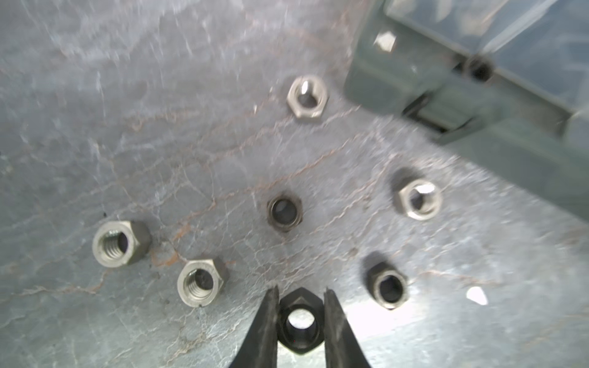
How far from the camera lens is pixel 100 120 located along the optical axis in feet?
0.436

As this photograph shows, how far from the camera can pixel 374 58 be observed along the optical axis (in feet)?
0.299

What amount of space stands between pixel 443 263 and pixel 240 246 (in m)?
0.128

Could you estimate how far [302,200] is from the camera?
0.132 meters

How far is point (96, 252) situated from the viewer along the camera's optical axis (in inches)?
4.50

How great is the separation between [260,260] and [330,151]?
0.079 m

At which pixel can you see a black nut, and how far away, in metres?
[284, 212], 0.129 metres

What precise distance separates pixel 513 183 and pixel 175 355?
0.235 metres

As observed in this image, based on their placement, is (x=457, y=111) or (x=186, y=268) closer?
(x=457, y=111)

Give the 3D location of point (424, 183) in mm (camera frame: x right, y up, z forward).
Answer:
(73, -1, 122)

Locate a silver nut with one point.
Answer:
(307,95)

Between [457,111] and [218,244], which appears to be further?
[218,244]

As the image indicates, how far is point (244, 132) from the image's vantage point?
0.135 metres

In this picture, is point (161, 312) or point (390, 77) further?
point (161, 312)

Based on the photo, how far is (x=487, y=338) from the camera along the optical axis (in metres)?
0.128

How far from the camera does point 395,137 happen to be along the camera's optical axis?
136mm

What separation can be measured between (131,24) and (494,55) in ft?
0.782

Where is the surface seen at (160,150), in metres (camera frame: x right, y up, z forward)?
(-0.091, 0.019, 0.132)

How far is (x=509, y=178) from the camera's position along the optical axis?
0.428ft
